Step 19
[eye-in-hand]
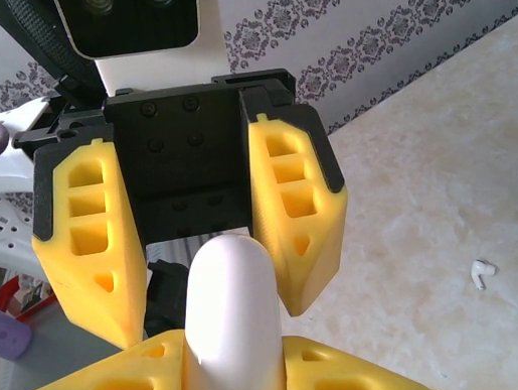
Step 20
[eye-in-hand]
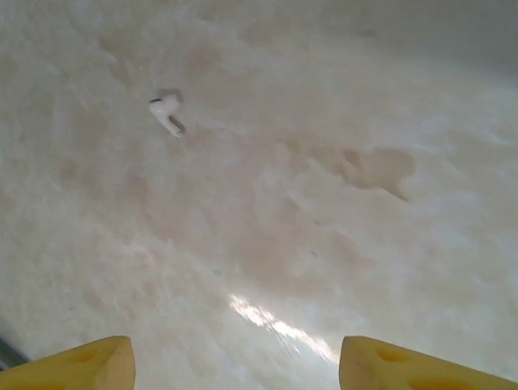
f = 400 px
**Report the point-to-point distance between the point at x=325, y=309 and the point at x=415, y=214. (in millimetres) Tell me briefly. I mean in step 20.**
I get 78 millimeters.

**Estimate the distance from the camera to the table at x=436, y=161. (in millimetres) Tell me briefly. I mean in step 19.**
That's 576 millimeters.

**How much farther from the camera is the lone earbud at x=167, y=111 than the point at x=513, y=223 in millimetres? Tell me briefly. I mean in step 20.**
By about 77 millimeters.

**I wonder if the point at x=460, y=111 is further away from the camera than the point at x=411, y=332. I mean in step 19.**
yes

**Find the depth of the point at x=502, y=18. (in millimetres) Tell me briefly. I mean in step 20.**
Roughly 204 millimeters.

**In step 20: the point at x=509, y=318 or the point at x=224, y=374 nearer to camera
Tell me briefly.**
The point at x=509, y=318 is nearer the lens.

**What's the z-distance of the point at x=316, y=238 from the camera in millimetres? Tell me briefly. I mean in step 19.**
About 114 millimeters.

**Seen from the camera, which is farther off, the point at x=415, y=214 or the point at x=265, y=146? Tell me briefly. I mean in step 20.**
The point at x=265, y=146, I'd say.

